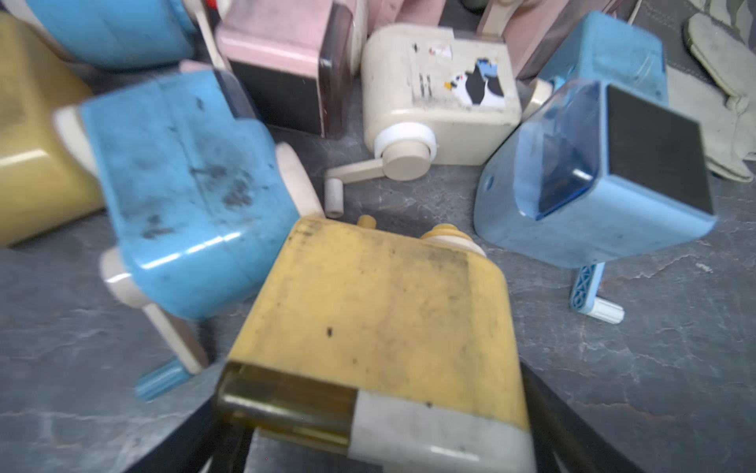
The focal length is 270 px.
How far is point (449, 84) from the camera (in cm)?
14.0
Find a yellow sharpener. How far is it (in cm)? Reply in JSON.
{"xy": [371, 370], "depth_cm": 6.4}
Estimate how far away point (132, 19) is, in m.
0.136
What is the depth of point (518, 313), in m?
0.148
